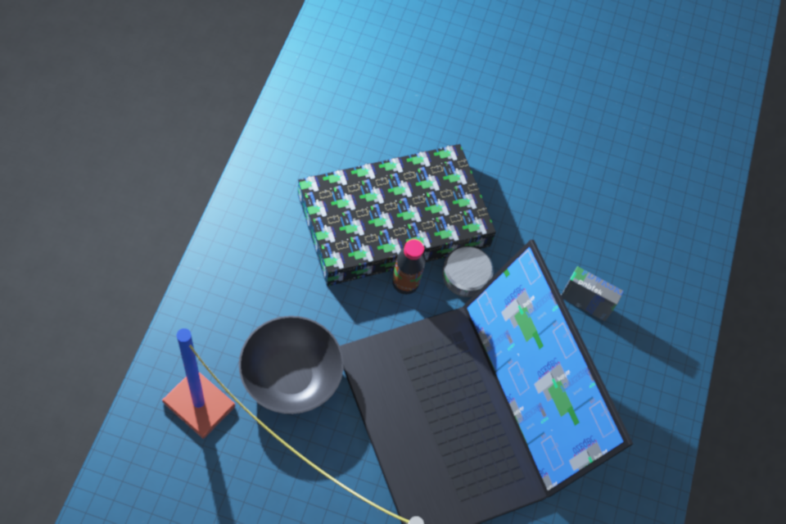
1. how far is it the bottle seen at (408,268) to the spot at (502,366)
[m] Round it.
0.2 m
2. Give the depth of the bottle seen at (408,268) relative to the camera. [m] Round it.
1.7 m
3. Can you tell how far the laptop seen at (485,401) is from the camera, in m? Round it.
1.7 m
